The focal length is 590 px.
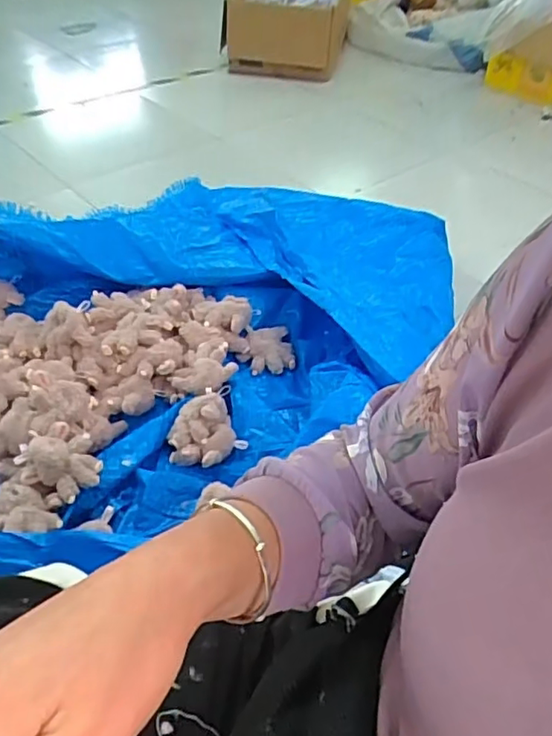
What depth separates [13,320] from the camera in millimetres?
1199

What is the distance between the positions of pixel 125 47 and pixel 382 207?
1.765 metres

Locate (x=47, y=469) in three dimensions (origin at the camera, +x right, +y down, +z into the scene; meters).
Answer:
(-0.374, 0.166, 0.961)

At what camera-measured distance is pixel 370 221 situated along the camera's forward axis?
4.528ft

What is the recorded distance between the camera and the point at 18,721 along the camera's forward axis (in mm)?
199

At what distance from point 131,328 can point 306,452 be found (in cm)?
87.5

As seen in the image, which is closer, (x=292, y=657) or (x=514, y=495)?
(x=514, y=495)

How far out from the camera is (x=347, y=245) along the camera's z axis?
1375mm

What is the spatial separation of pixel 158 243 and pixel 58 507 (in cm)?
61.8

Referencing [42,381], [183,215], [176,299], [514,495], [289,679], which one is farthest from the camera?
[183,215]

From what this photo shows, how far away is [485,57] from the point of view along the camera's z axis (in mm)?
2314

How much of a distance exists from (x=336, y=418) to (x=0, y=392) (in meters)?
0.623

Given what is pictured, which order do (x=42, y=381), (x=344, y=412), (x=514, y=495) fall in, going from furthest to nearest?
(x=42, y=381)
(x=344, y=412)
(x=514, y=495)

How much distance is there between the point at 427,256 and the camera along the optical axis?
134.3 centimetres

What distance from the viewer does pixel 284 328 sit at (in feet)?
4.266

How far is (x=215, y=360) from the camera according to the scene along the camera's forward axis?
1161mm

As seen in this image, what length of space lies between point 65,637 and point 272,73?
2.222m

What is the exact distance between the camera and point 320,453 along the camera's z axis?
1.295 ft

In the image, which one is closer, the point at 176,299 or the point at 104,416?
the point at 104,416

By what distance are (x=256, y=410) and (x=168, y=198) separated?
0.693 metres

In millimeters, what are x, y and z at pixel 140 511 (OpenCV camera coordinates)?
(-229, 244, 997)

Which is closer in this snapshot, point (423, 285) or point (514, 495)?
point (514, 495)

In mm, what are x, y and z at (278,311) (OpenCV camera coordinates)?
(6, -126, 1318)
